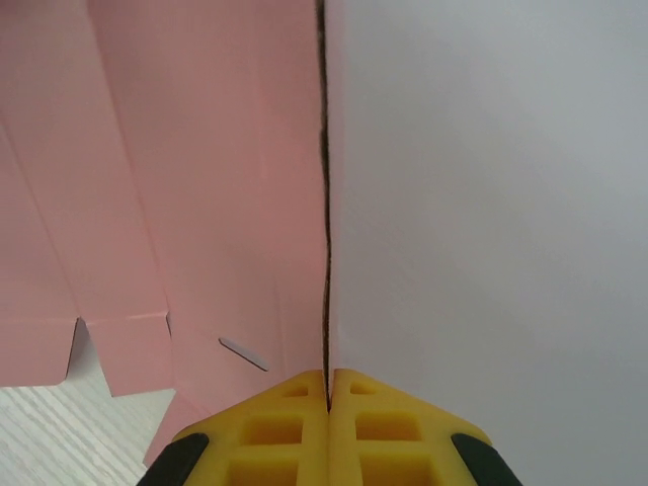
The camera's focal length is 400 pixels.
For this image, determine the depth of point (136,130).
[A] 5 inches
[B] 10 inches
Answer: [A] 5 inches
For this image, determine the depth of point (414,436). Report lengths in inches. Roughly is fine.
Answer: 3 inches
Am I right that point (464,291) is closer to the camera than point (610,22), or not?
[A] Yes
[B] No
Answer: [A] Yes
Tell me if point (158,229) is nearer to the camera than 10 inches.
[A] No
[B] Yes
Answer: [B] Yes
From where this photo was taken, how far away is point (471,113)?
[A] 11 inches
[B] 5 inches
[C] 22 inches
[D] 2 inches
Answer: [A] 11 inches
If you stretched a string from point (464,291) straight to point (610,22), how long would it be?
[A] 10 inches
[B] 19 inches
Answer: [A] 10 inches
So how far away from us is point (548,77) in this picture?
[A] 19 inches
[B] 34 inches
[C] 11 inches
Answer: [C] 11 inches
